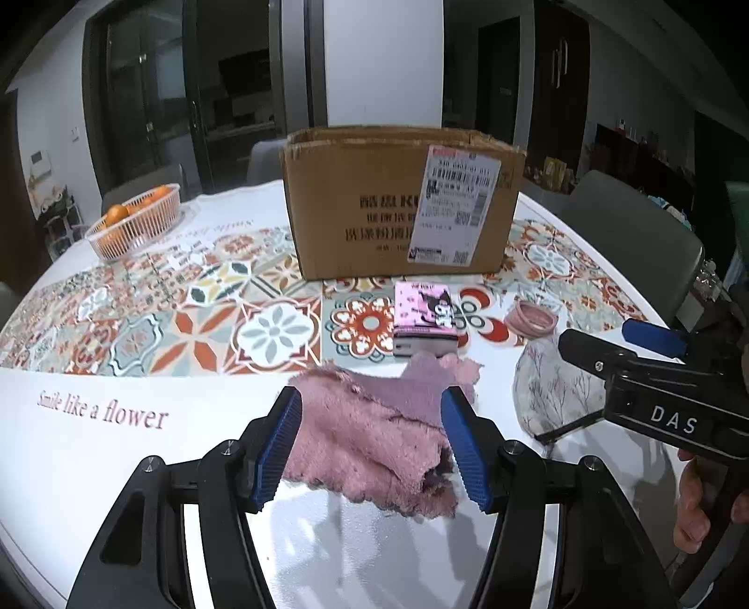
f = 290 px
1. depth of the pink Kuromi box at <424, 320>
22.3 cm
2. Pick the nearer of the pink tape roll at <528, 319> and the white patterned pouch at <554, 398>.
the white patterned pouch
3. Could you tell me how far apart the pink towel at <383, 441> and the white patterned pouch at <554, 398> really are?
13.8 cm
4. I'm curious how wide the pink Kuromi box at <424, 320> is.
4.7 cm
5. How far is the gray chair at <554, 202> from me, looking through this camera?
186.6 cm
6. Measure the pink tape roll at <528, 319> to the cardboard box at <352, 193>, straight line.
20.7 cm
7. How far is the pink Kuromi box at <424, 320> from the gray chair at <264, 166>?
65.8 cm
